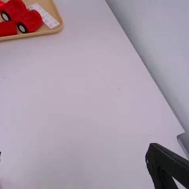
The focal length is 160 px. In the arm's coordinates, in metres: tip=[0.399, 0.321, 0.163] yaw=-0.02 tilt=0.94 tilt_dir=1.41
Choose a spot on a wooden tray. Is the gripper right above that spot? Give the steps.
Wooden tray: pixel (55, 13)
Where the gripper would land: (54, 167)
Offset right in the image ≈ -0.018 m
Offset up in the image ≈ 0.387 m
Image right, in the arm's axes = (cos(yaw), sin(yaw)) = (cos(-0.02), sin(-0.02)) = (1.000, -0.020)
Image up, in the arm's axes = (-sin(yaw), cos(yaw)) = (0.020, 1.000)
Move = offset right × image right + offset up × image up = -0.018 × (1.000, -0.020) + 0.387 × (0.020, 1.000) = (-0.010, 0.387) m
New position = tip + move = (0.399, 0.321) + (-0.010, 0.387) = (0.389, 0.708) m
Length of the move = √((-0.010)² + 0.387²) = 0.387 m
Lined up (within 0.02 m)? 0.387 ≥ 0.02, so no
